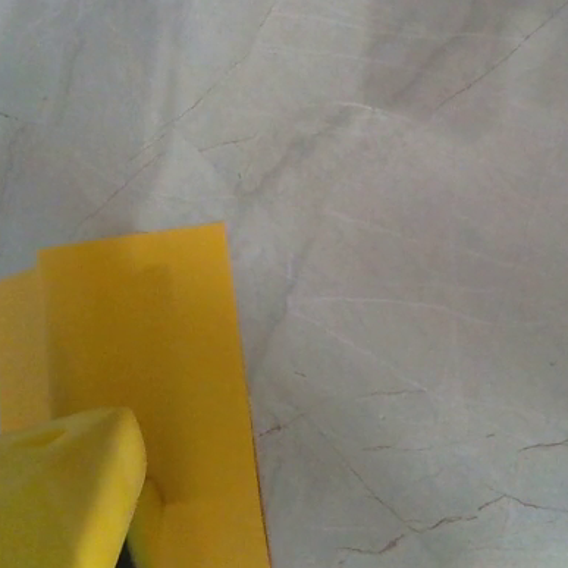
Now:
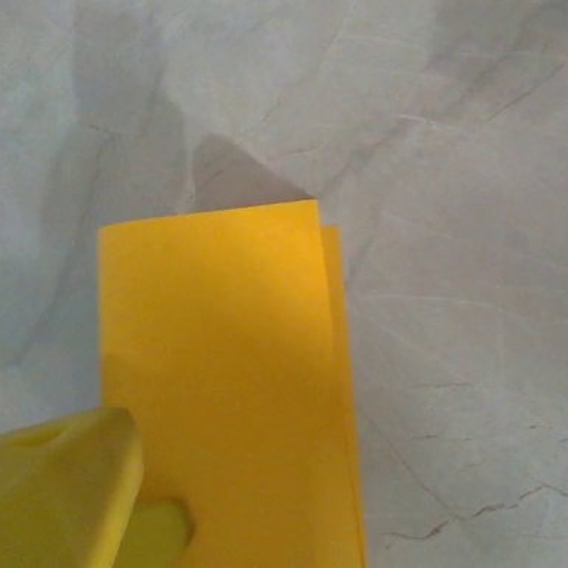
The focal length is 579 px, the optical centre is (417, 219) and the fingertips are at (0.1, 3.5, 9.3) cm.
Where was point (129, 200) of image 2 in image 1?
[47, 194]
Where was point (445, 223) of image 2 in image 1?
[393, 220]
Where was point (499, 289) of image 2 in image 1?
[453, 291]
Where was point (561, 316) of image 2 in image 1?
[519, 318]
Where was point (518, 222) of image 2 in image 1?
[472, 218]
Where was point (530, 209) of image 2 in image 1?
[484, 204]
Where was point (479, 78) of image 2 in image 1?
[427, 62]
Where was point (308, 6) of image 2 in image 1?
out of view
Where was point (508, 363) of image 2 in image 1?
[464, 368]
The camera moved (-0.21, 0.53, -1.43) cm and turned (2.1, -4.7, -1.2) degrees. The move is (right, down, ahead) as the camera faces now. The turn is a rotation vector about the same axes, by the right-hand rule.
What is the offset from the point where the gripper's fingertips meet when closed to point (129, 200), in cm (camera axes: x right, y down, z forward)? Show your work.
Match in image 1: (47, 194)
Lens distortion: small, but the parallax is too slight for a reliable depth
Estimated depth ≈ 28.1 cm
Right of the camera = (x − centre x) × depth ÷ focal length = (129 − 417) × 28.1 ÷ 579 = -14.0 cm
Down from the camera = (y − centre y) × depth ÷ focal length = (200 − 219) × 28.1 ÷ 579 = -0.9 cm
From the fingertips = (right, down, depth) − fingertips = (-14.0, -0.9, 28.1) − (0.1, 3.5, 9.3) = (-14.1, -4.4, 18.8) cm
Is that point where the fingertips would close? no
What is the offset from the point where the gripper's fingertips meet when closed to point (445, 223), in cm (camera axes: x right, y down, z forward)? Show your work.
Match in image 1: (393, 220)
Lens distortion: small
Corrected for the turn = (393, 220) rotated by (-2.1, 4.7, 1.2) degrees = (440, 241)
Disparity in y = 241 − 223 = 18 px
Pixels from centre = 241 − 219 = 22 px
Depth = (focal length × move down − pixels from centre × move ahead) ÷ disparity = (579 × 0.53 − 22 × (-1.43)) ÷ 18 = (306.87 − (-31.46)) ÷ 18 = 338.33 ÷ 18 = 18.8 cm
Right of the camera = (x − centre x) × depth ÷ focal length = (445 − 417) × 18.8 ÷ 579 = 0.9 cm
Down from the camera = (y − centre y) × depth ÷ focal length = (223 − 219) × 18.8 ÷ 579 = 0.1 cm
From the fingertips = (right, down, depth) − fingertips = (0.9, 0.1, 18.8) − (0.1, 3.5, 9.3) = (0.8, -3.4, 9.5) cm
Is that point where the fingertips would close? no
